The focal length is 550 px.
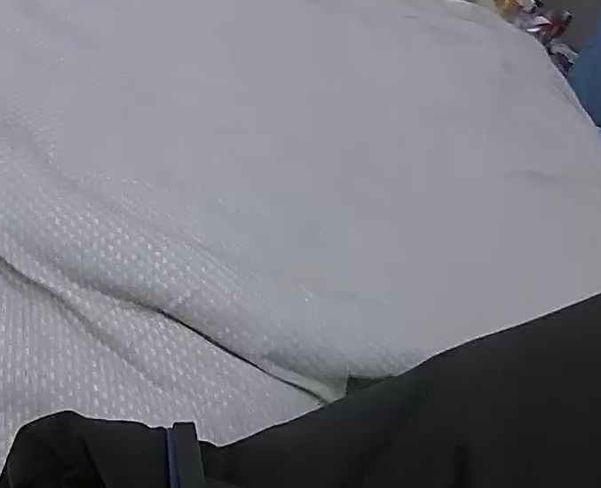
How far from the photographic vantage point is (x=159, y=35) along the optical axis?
47.1cm

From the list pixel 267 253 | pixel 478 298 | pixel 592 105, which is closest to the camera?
pixel 267 253

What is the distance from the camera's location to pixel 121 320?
28.7 cm

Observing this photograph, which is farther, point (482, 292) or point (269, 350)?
point (482, 292)

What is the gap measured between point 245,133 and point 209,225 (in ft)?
0.364

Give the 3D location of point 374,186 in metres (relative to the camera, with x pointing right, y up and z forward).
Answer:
(0.065, 0.049, 0.469)

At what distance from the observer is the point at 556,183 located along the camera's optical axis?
64.6cm

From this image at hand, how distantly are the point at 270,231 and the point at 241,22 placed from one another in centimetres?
27.9

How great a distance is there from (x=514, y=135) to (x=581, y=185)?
12.7 centimetres

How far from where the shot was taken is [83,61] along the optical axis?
0.407 m

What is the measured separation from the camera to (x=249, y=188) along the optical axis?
401mm

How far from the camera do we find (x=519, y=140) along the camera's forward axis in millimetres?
658

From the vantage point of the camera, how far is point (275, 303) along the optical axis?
1.115 ft

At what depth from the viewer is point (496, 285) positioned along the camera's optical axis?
469 mm

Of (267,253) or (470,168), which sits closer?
(267,253)

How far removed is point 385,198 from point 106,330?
0.273 metres

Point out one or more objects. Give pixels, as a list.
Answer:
- black garment (519, 480)

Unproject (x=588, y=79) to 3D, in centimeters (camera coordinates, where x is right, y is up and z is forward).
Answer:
(60.7, 33.8, 97.1)
